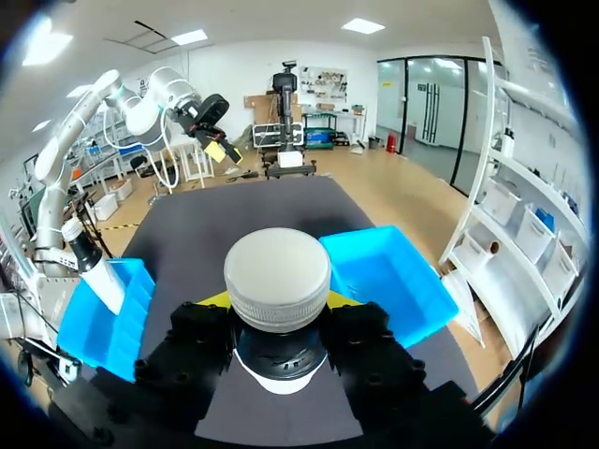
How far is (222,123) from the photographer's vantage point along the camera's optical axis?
384.4cm

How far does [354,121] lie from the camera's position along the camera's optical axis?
170.17 inches

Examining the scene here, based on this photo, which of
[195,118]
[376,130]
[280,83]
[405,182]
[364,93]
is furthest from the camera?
[376,130]

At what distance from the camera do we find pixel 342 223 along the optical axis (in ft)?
1.67

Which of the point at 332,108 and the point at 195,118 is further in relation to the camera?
the point at 332,108

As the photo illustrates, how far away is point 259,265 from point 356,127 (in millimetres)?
5206

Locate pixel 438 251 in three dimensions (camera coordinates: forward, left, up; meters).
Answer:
(1.406, -1.360, -0.293)

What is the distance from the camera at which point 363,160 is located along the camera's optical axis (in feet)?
11.15

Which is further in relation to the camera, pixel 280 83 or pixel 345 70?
pixel 345 70

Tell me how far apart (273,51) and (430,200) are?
13.724 ft

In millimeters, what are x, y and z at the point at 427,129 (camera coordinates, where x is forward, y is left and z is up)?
(3073, -2891, 1871)

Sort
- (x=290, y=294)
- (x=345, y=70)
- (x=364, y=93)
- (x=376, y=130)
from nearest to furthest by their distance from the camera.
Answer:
(x=290, y=294) → (x=345, y=70) → (x=364, y=93) → (x=376, y=130)

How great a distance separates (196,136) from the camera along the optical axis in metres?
0.35

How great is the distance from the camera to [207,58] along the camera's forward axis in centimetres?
293.6

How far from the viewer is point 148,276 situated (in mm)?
303

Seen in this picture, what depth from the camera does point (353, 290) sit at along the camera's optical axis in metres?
0.32

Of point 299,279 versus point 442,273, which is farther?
point 442,273

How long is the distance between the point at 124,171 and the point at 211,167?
2.53 m

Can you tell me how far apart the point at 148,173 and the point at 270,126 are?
2411 millimetres

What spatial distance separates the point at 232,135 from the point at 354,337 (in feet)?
15.09

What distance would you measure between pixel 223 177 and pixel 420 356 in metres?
3.04

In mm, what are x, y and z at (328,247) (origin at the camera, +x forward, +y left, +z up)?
(349, -72, -51)

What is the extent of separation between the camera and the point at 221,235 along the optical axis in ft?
1.54
